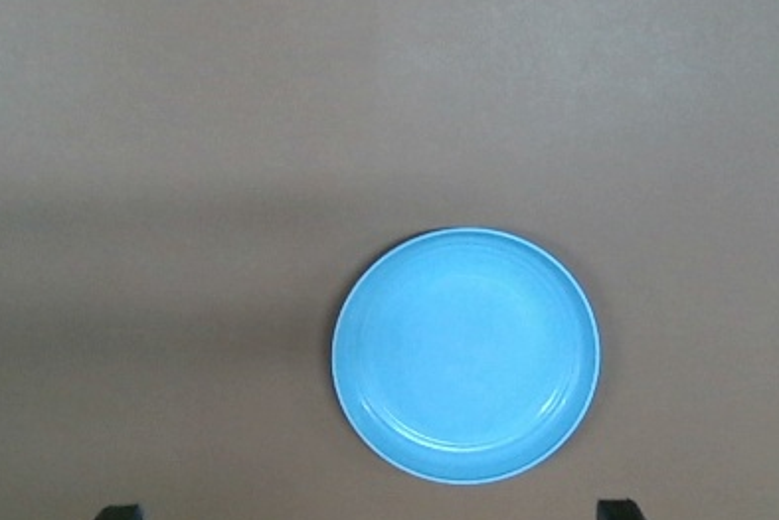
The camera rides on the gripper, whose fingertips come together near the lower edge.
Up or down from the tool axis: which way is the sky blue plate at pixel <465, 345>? down
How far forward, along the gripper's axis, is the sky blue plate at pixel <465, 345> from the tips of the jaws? 16.2 inches
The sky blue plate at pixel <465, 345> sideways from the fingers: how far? 1.8 inches to the right
